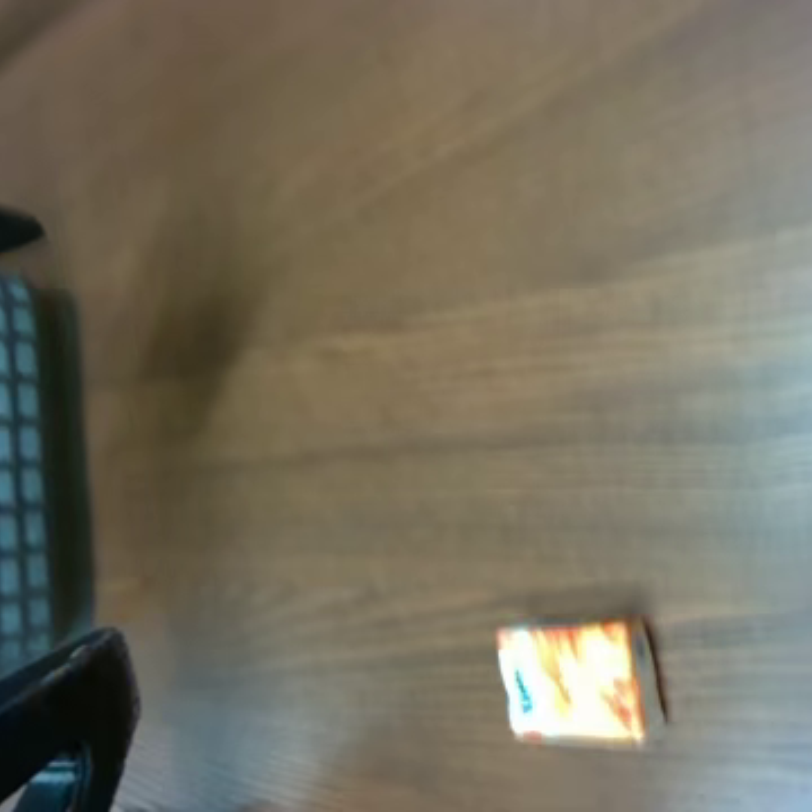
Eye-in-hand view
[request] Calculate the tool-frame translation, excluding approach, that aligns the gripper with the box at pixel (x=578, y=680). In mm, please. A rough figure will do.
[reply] right 45 and down 192
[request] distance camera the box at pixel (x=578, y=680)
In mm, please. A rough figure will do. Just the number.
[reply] 346
